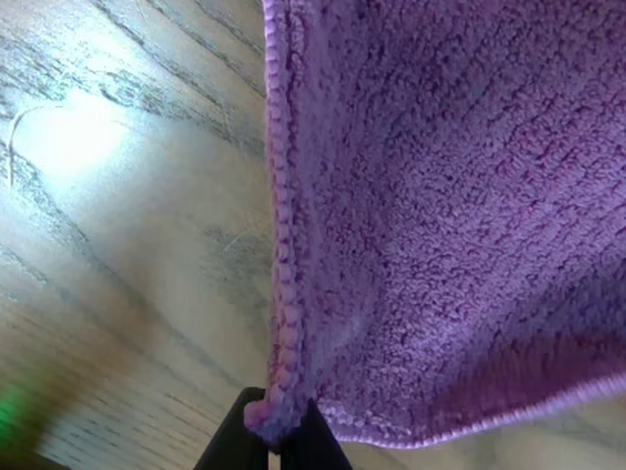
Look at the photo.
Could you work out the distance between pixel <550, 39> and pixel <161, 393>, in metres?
0.164 metres
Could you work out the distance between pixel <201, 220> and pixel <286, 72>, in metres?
0.050 metres
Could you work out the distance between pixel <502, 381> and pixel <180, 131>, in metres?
0.136 metres
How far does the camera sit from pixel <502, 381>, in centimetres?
17.8 centimetres
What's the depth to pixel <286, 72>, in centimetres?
12.2 centimetres
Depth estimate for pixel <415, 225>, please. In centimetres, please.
14.7 centimetres
